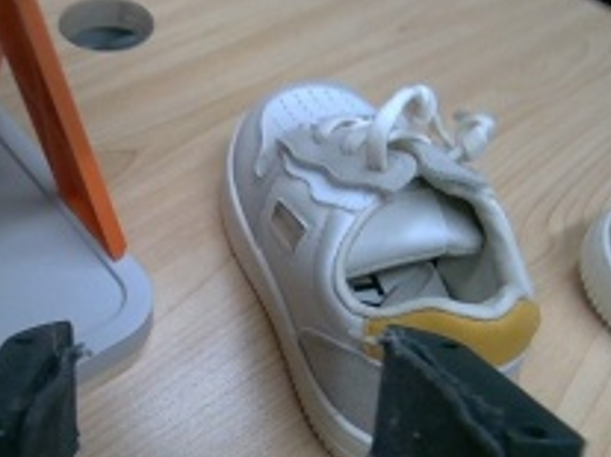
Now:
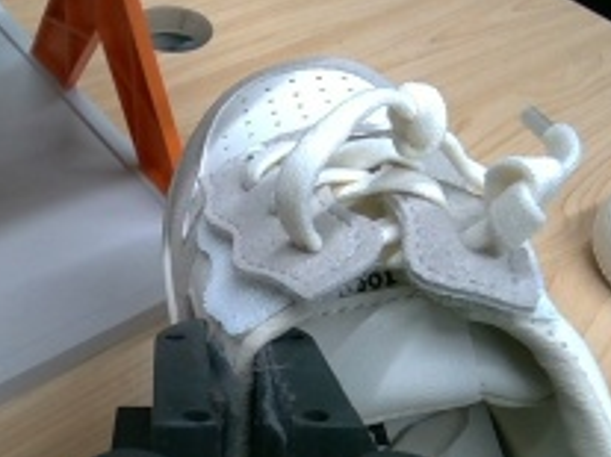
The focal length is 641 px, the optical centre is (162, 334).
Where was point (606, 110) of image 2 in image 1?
[593, 106]
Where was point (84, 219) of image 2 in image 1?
out of view
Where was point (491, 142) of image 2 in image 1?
hidden
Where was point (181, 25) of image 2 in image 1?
[121, 17]
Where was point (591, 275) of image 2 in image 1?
[580, 306]
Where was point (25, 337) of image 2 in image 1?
out of view
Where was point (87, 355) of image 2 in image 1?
out of view
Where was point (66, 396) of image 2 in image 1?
out of view
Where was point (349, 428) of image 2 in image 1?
on the gripper
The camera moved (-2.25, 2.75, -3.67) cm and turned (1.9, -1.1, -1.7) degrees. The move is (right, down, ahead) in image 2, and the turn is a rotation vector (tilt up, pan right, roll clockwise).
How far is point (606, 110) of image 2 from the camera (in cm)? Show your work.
Match in image 1: (593, 106)
Lens distortion: small
Without the rotation = (593, 106) rotated by (-1.9, 1.1, 1.7) degrees = (613, 140)
Disparity in y = 140 - 110 = 30 px
Pixels from centre = 140 - 334 = -194 px
Depth = (focal length * move down - pixels from centre * move ahead) / disparity = (641 * 2.75 - (-194) * (-3.67)) / 30 = (1762.75 - 711.98) / 30 = 1050.77 / 30 = 35.0 cm
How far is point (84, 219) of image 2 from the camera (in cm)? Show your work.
Match in image 1: out of view, so can't triangulate
Depth by eye: about 27.0 cm
